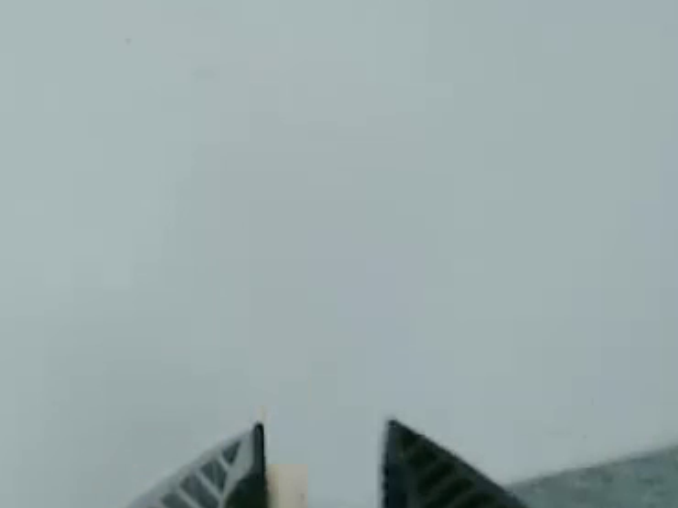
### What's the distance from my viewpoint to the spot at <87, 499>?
The spot at <87, 499> sits about 41.4 cm away.

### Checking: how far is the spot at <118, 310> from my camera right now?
I'd say 37.9 cm.

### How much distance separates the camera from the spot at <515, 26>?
Around 41.7 cm.

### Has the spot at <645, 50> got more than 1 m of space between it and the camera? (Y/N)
N.

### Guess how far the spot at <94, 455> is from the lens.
Close to 40.5 cm.

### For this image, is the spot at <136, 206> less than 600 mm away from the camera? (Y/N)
Y.

